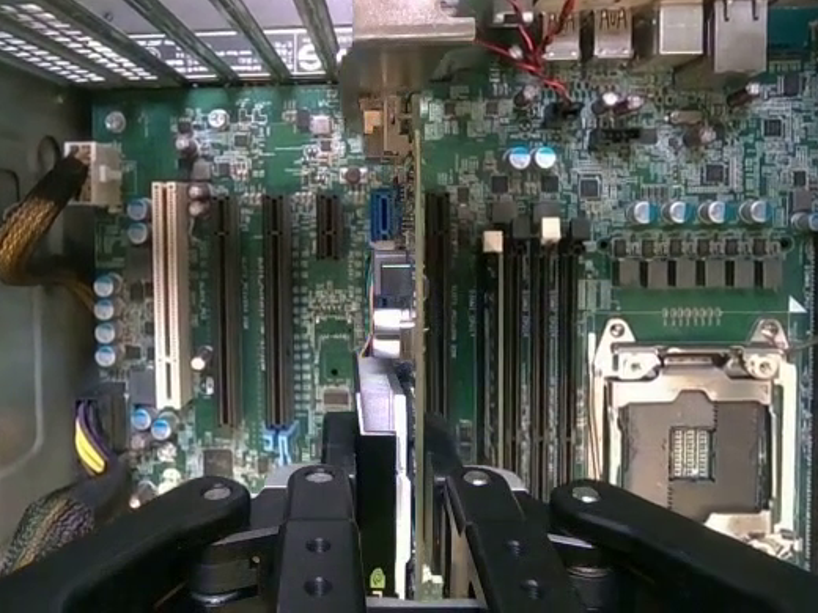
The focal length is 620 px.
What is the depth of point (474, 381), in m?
0.237
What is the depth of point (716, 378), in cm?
22.6
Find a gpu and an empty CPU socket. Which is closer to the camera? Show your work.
Gpu: at (379, 393), depth ≈ 15.0 cm
Empty CPU socket: at (692, 433), depth ≈ 23.1 cm
Compare the depths: 15.0 < 23.1
Closer: gpu
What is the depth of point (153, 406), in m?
0.242
